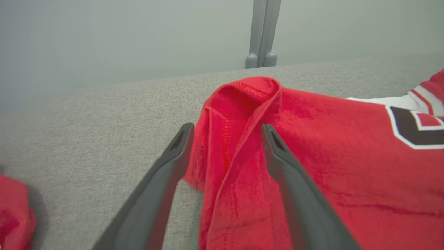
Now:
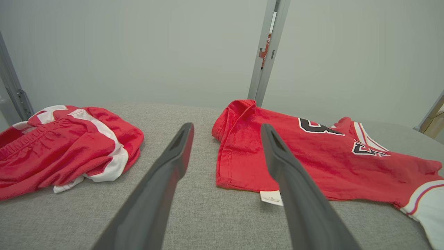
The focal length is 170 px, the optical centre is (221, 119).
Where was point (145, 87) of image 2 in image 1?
[101, 52]
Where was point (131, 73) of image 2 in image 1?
[73, 36]
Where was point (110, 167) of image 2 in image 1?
out of view
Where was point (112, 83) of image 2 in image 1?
[56, 58]
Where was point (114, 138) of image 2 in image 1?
out of view
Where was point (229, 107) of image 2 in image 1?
[212, 104]
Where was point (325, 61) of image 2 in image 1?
out of view
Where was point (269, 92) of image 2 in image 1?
[282, 24]
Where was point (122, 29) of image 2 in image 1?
out of view
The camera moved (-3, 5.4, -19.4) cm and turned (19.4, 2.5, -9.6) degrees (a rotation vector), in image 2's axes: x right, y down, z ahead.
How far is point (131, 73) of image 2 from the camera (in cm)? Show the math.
Same point in image 1: (73, 36)
Lens distortion: too large to triangulate
Estimated depth ≈ 67.5 cm
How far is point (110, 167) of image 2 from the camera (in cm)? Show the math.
Same point in image 1: out of view, so can't triangulate
Estimated depth ≈ 20.6 cm
